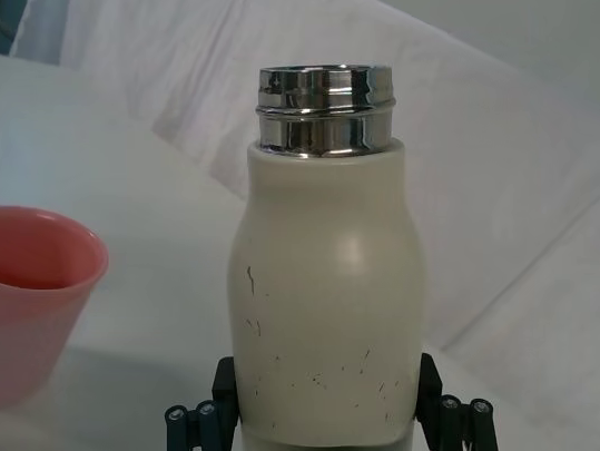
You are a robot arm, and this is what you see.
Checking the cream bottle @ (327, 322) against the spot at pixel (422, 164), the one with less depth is the cream bottle @ (327, 322).
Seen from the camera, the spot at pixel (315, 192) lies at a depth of 0.116 m.
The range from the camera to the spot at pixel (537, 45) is 0.675 m.
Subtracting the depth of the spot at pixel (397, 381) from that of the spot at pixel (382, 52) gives 0.414 m.
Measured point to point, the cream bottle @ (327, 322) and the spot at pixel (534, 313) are 0.453 m apart.
